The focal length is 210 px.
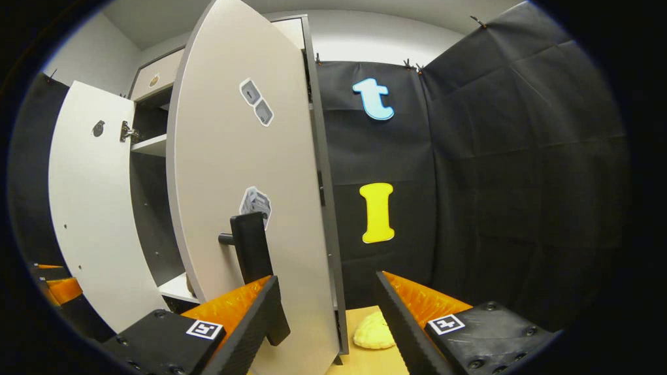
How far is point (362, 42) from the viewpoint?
1075 mm

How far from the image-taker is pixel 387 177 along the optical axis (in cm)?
101.9

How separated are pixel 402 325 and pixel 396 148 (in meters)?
1.031

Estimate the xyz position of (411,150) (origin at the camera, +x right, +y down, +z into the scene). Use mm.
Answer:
(416, -218, 1031)

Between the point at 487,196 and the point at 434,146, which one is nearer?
the point at 487,196

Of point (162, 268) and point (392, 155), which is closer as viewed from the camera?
point (162, 268)

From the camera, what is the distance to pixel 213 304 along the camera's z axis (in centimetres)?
8.6

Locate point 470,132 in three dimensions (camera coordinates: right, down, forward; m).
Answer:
(0.622, -0.276, 0.767)

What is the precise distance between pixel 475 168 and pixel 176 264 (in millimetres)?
1225

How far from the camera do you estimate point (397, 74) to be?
104.4 centimetres

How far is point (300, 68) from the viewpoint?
1.091 ft

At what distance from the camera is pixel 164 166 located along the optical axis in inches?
20.06

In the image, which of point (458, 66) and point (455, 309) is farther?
point (458, 66)

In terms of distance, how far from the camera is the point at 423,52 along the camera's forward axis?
43.52 inches

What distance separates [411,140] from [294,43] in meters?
0.866

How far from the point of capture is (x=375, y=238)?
1016mm

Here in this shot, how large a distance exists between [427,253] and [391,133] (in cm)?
77.3

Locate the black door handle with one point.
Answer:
(247, 241)
